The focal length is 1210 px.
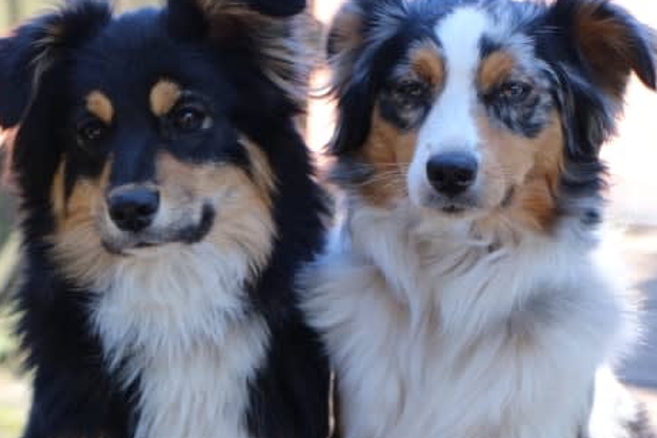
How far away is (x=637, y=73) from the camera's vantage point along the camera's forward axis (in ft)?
8.23

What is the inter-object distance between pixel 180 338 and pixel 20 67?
2.00 ft

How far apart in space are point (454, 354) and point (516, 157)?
402 millimetres

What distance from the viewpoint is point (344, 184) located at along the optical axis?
2.54 m

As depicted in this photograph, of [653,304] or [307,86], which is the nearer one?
[307,86]

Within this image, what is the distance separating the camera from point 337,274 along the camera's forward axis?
2479mm

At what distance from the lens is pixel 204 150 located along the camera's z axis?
92.6 inches

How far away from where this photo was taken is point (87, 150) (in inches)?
93.0

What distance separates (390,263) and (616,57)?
0.64m

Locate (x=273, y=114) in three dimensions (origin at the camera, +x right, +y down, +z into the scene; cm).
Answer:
(-11, -21, 246)

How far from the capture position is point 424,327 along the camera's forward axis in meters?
2.43

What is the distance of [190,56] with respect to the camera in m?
2.39

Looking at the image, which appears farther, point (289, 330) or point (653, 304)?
point (653, 304)

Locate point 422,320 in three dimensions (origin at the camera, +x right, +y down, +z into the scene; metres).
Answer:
(0.19, 0.20, 2.43)

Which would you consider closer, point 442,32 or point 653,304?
point 442,32

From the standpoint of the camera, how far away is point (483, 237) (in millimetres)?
2438

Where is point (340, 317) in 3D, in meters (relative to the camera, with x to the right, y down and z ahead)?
(0.02, 0.20, 2.43)

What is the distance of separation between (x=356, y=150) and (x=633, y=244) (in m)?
5.08

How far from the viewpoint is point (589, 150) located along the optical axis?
2.49 metres

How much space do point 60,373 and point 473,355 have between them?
80 cm

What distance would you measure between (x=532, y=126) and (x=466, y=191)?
241mm
